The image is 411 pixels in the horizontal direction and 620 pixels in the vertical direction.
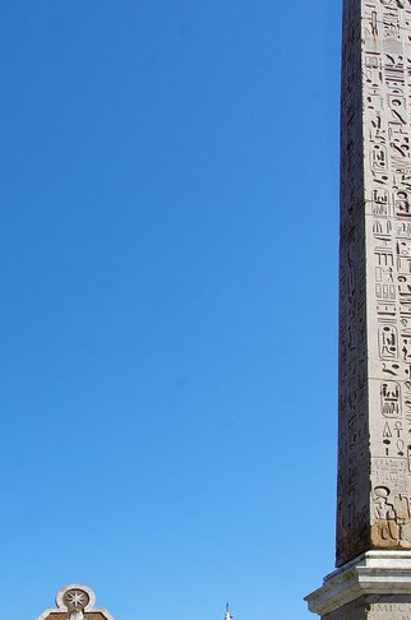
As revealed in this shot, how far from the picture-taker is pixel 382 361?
11234 millimetres

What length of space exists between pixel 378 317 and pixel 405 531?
7.16 ft

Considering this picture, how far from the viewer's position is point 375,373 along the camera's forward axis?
11160mm

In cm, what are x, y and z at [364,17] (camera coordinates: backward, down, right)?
(-1291, -338, 183)

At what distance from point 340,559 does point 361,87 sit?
17.1 feet

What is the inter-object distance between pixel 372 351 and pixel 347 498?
1.51m

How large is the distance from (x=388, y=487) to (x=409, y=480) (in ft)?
0.74

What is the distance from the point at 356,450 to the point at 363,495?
51 centimetres

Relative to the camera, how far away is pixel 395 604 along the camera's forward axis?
10267 mm

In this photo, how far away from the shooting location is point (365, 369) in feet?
36.8

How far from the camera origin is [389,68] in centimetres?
1271

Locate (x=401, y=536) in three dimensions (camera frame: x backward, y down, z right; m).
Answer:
(-10.61, 2.15, 1.86)

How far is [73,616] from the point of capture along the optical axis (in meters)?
55.3

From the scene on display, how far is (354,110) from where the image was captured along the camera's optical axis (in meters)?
12.8

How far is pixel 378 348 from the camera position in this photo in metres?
11.3

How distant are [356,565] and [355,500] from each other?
3.12 ft

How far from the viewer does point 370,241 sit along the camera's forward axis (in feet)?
38.6

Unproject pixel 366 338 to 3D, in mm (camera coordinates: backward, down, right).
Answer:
(-11323, 291, 1632)
